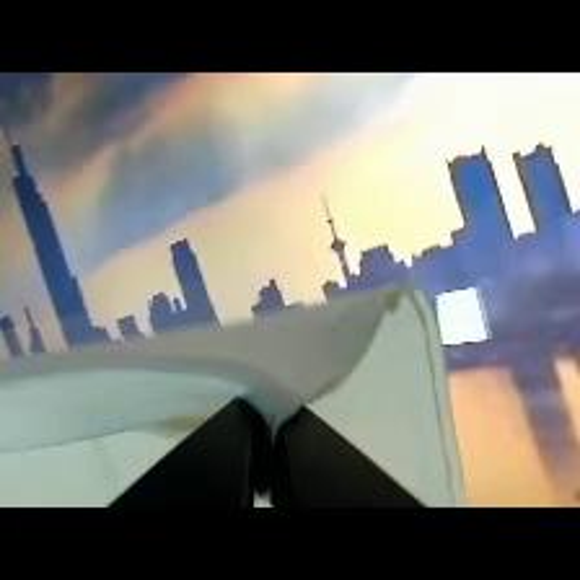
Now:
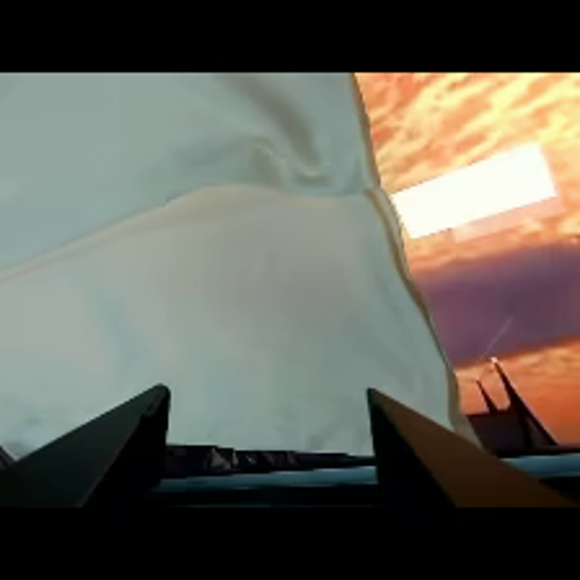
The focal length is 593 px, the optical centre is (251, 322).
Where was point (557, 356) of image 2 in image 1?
out of view
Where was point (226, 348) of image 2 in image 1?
out of view
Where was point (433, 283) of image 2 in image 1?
out of view
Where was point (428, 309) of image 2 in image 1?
out of view
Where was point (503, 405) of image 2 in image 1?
out of view
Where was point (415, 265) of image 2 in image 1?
out of view
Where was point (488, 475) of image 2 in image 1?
on the gripper
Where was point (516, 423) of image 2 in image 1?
out of view
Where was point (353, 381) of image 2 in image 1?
out of view
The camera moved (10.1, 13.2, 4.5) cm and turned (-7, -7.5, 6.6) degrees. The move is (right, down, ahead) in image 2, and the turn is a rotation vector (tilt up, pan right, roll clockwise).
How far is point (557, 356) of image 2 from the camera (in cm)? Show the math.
In image 1: out of view, so can't triangulate
Depth by eye ≈ 27.1 cm
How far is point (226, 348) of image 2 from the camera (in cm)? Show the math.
In image 1: out of view, so can't triangulate
Depth by eye ≈ 39.6 cm
